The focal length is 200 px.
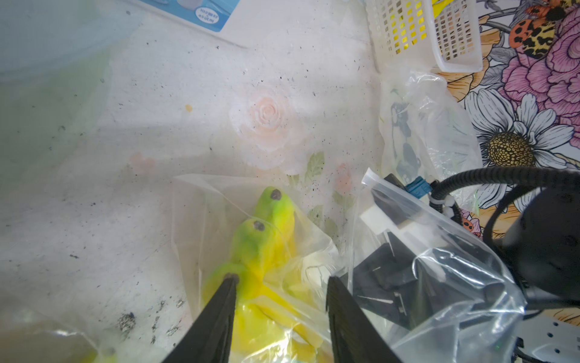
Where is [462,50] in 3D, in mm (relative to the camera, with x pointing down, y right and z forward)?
(-289, 442, 502)

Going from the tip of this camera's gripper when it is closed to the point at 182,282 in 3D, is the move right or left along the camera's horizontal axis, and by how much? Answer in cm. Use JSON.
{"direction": "left", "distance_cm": 8.7}

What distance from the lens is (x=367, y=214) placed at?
19.4 centimetres

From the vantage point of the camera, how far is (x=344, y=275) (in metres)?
0.25

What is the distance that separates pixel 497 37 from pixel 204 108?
2.455ft

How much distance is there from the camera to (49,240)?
13.0cm

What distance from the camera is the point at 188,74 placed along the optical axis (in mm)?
186

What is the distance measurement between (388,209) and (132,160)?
0.719 feet

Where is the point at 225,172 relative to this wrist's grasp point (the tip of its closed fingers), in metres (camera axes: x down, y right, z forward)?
(-0.054, -0.058, 0.107)

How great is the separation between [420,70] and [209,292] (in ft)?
1.30

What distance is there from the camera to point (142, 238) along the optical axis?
6.26 inches

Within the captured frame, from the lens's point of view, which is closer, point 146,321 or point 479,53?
point 146,321

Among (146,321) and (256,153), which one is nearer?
(146,321)

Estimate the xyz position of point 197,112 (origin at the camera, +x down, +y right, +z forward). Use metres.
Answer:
(-0.055, -0.080, 0.189)

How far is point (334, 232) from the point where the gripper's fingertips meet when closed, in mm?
213

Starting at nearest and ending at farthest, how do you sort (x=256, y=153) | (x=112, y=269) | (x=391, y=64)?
(x=112, y=269)
(x=256, y=153)
(x=391, y=64)

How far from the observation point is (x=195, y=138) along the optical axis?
0.19 m

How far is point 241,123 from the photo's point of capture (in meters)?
0.22

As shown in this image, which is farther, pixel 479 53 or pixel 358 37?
pixel 479 53

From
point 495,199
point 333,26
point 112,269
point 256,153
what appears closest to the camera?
point 112,269

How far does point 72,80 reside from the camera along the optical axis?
0.463 ft

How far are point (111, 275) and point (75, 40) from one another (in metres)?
0.16

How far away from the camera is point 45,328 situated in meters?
0.13

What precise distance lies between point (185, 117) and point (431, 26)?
34.9 centimetres

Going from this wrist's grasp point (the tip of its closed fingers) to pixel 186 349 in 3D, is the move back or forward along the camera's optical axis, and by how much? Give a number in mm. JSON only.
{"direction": "back", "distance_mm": 36}

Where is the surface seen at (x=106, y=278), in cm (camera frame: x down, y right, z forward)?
(6.9, -12.7, 14.5)

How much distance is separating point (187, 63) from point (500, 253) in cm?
32.3
